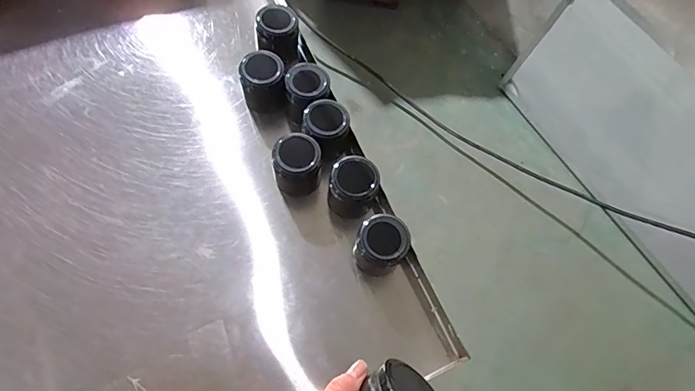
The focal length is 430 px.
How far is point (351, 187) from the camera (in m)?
0.568
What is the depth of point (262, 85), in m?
0.617
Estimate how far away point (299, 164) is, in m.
0.576
